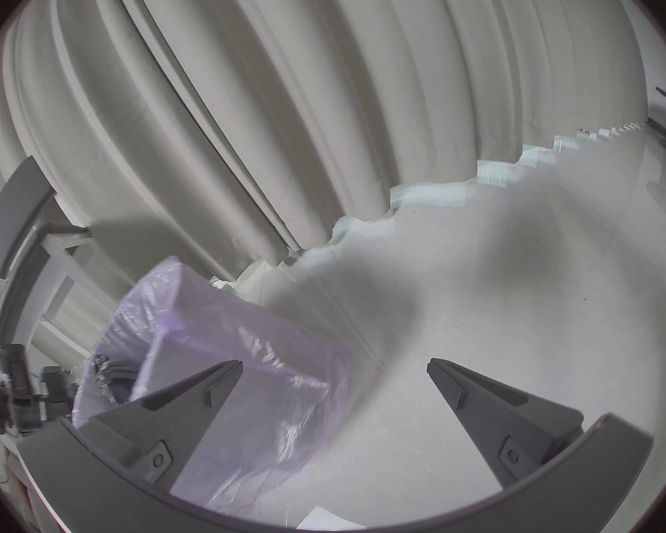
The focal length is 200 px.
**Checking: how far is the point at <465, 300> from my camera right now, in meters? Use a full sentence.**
Measured from the camera, the point at <465, 300> is 0.265 m away.

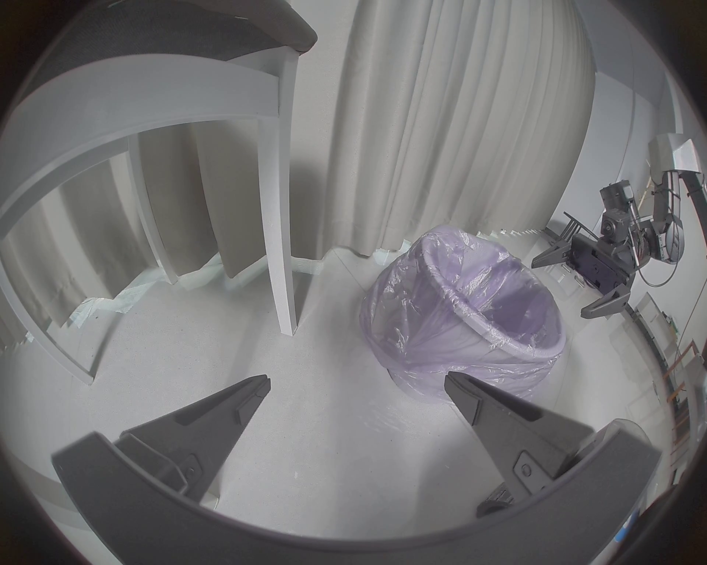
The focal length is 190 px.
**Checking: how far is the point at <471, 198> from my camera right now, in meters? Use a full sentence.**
Measured from the camera, the point at <471, 198> is 0.672 m away.

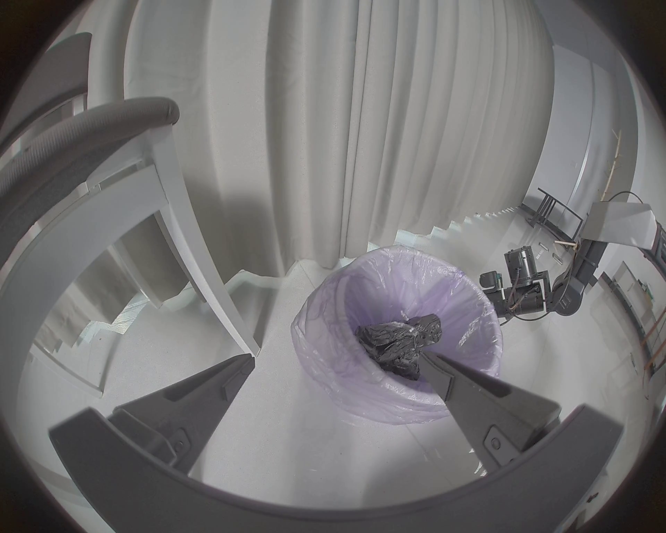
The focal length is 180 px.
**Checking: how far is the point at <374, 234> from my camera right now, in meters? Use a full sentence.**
Measured from the camera, the point at <374, 234> is 0.653 m away.

